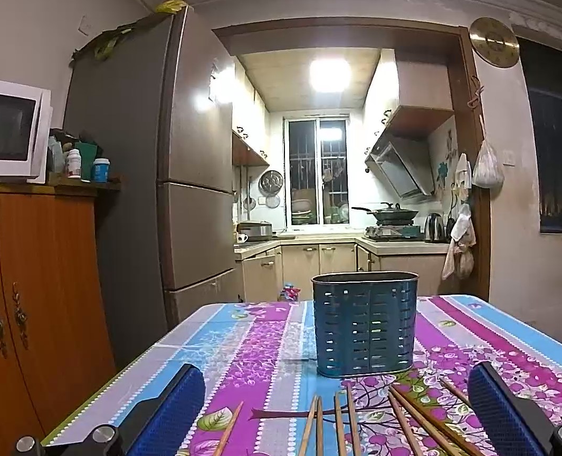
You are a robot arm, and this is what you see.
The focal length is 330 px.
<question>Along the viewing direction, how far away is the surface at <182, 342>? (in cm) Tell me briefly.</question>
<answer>The range from the camera to the surface at <182, 342> is 61 cm.</answer>
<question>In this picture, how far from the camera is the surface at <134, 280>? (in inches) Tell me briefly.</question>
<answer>Measured from the camera, the surface at <134, 280> is 41 in away.</answer>
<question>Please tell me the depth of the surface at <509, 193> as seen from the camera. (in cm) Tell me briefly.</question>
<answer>From where the picture was taken, the surface at <509, 193> is about 144 cm away.</answer>
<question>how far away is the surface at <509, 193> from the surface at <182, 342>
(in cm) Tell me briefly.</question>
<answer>distance from the surface at <182, 342> to the surface at <509, 193> is roughly 171 cm</answer>
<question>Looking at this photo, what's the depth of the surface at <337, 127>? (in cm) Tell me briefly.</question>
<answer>From the viewpoint of this photo, the surface at <337, 127> is 387 cm away.</answer>
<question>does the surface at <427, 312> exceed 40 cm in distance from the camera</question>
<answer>yes</answer>
